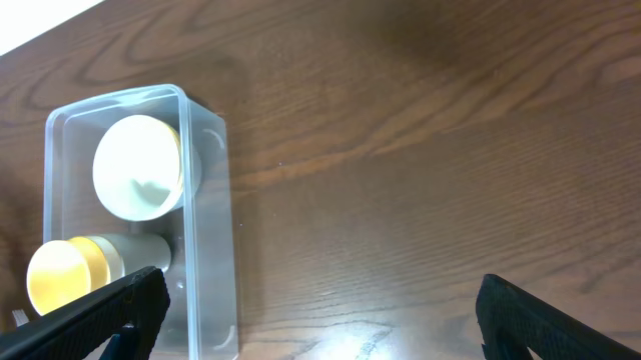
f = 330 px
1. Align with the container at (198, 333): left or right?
left
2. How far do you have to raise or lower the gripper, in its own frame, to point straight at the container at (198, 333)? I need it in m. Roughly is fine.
0.18 down
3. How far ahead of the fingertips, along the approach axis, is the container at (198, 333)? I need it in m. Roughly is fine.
0.14
